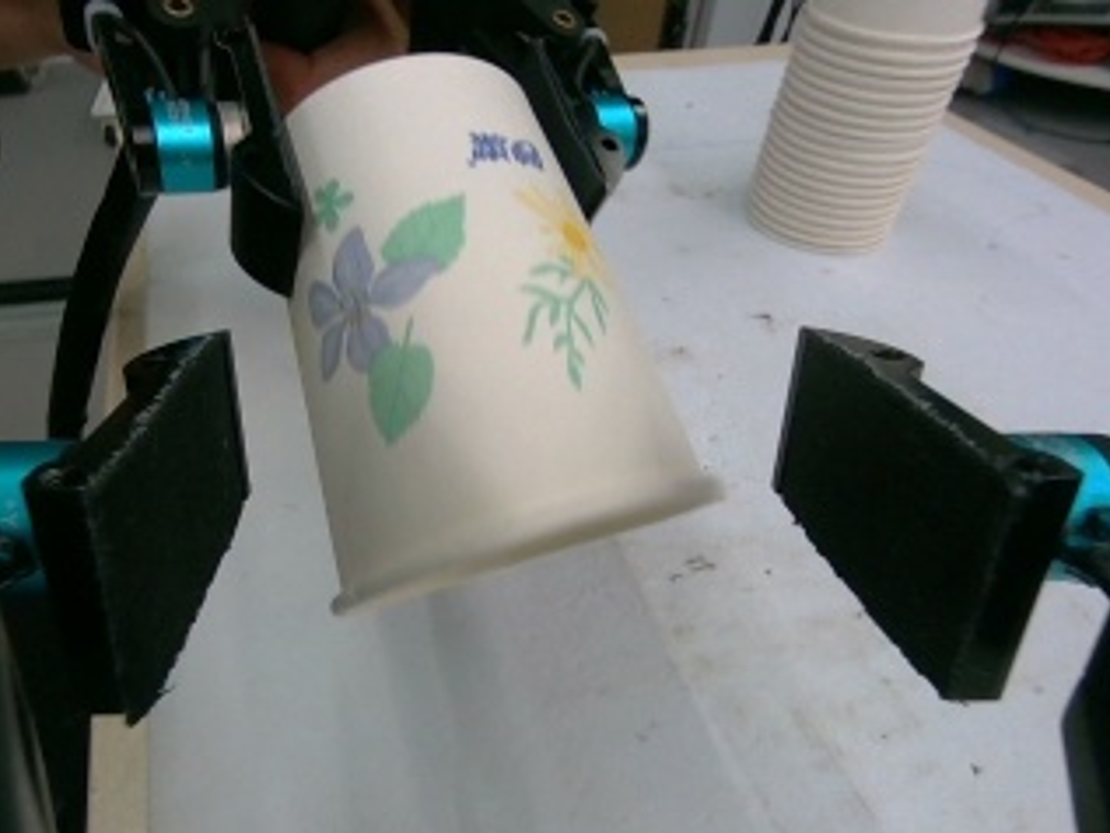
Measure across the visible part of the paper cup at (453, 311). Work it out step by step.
Physical size ≈ 5.0 cm
Edge pixels: (299, 360), (607, 263)
Size in pixels = √((607 - 299)² + (360 - 263)²) = 323 px
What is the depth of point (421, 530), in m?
0.10
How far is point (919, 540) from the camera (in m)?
0.08
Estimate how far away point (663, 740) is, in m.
0.19
